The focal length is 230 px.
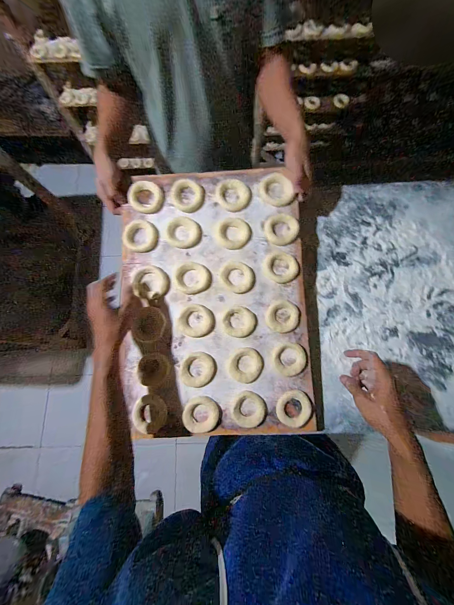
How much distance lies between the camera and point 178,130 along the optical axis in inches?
24.07

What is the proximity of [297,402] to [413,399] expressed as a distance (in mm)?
278

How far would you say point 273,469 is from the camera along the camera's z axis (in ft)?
1.75

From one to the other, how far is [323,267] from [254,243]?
20.3 cm

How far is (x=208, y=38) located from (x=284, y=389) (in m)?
0.75

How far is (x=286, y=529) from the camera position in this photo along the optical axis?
471 millimetres

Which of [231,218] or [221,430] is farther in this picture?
[231,218]

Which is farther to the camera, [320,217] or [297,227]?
[320,217]

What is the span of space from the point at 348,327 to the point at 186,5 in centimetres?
74.3

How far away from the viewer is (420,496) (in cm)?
31.8

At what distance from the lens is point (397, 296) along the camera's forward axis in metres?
0.57

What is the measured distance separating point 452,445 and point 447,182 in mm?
678

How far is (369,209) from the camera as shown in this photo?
0.63 meters

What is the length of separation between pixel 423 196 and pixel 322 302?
0.42 m

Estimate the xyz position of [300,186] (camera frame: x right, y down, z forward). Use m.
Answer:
(0.174, -0.276, 0.544)

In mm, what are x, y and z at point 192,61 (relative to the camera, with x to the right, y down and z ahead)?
(-76, -527, 501)

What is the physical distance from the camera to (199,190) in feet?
1.82

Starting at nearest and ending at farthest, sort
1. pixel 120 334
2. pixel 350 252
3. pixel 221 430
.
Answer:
pixel 120 334 → pixel 221 430 → pixel 350 252

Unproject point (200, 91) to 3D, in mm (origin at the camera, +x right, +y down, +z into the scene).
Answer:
(-62, -499, 543)

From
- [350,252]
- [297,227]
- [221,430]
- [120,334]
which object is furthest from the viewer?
[350,252]

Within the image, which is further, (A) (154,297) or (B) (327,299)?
(B) (327,299)

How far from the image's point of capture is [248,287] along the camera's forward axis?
0.52 metres

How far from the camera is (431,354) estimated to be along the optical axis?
1.776 feet
